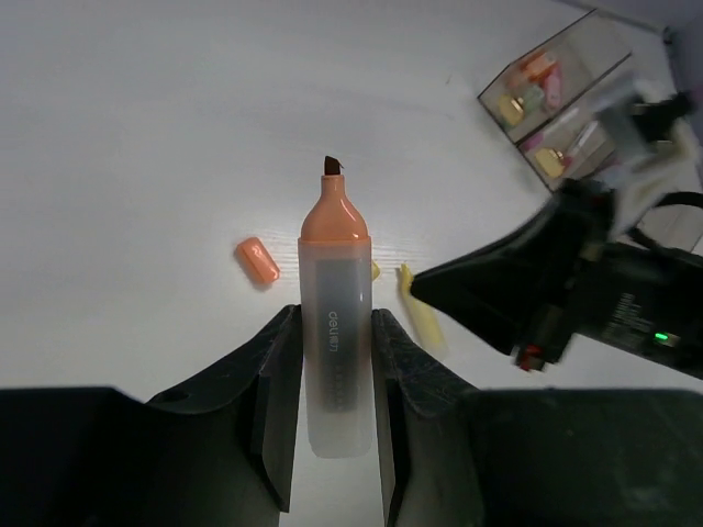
**Question:** Give me the range from the camera to the point at (531, 111). Report lengths in cm. Return JSON.
**Answer:** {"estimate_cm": 49.9}

**Question:** Depth of the orange marker located at (333, 329) from the viewer? Report lengths in cm. Return JSON.
**Answer:** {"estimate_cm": 14.1}

**Question:** Need depth of the point at (208, 217) from the camera. Report lengths in cm. Return JSON.
**Answer:** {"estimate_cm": 37.8}

**Question:** Which is farther away in this picture, the point at (417, 90) or the point at (36, 193)? Return JSON.
**Answer:** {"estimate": "point at (417, 90)"}

**Question:** I want the one farther from the camera, the point at (462, 267) or the point at (523, 40). Return JSON.
**Answer:** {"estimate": "point at (523, 40)"}

**Question:** Tell me how far into the scene the point at (137, 354) sits, measured from the camera. Report lengths in cm. Return JSON.
**Answer:** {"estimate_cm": 33.2}

**Question:** Q: distance between the point at (208, 217) and the orange marker located at (333, 329)? Report lengths in cm. Return JSON.
**Answer:** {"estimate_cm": 27.5}

**Question:** Measure how far the point at (36, 193) and the point at (137, 354) are from each other. Report lengths in cm. Return JSON.
**Answer:** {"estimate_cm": 15.0}

